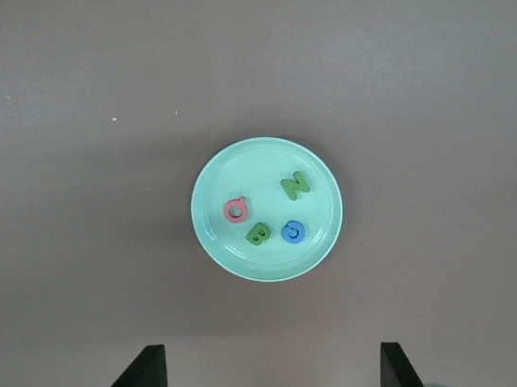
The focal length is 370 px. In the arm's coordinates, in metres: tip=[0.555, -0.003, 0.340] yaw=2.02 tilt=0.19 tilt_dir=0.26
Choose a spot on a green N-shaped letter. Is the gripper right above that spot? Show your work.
Green N-shaped letter: pixel (300, 185)
Going straight down, the gripper lands at: (295, 187)
Gap right in the picture ≈ 0.007 m
Gap up in the picture ≈ 0.003 m
Picture right, in the arm's axes = (cos(yaw), sin(yaw)) = (cos(2.02), sin(2.02)) = (-0.434, 0.901)
Picture up, in the arm's axes = (-sin(yaw), cos(yaw)) = (-0.901, -0.434)
Move = gap right × picture right + gap up × picture up = 0.007 × (-0.434, 0.901) + 0.003 × (-0.901, -0.434) = (-0.006, 0.005) m
New position = tip + move = (0.555, -0.003) + (-0.006, 0.005) = (0.549, 0.002) m
Length of the move = √((-0.006)² + 0.005²) = 0.008 m
Lined up (within 0.02 m)? 0.008 < 0.02, so yes
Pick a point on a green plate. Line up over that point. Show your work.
Green plate: pixel (250, 168)
Going straight down, the gripper lands at: (295, 187)
Gap right in the picture ≈ -0.059 m
Gap up in the picture ≈ 0.026 m
Picture right, in the arm's axes = (cos(yaw), sin(yaw)) = (cos(2.02), sin(2.02)) = (-0.434, 0.901)
Picture up, in the arm's axes = (-sin(yaw), cos(yaw)) = (-0.901, -0.434)
Move = gap right × picture right + gap up × picture up = -0.059 × (-0.434, 0.901) + 0.026 × (-0.901, -0.434) = (0.002, -0.064) m
New position = tip + move = (0.555, -0.003) + (0.002, -0.064) = (0.557, -0.067) m
Length of the move = √(0.002² + (-0.064)²) = 0.064 m
Lined up before moving (within 0.02 m)? 0.064 ≥ 0.02, so no
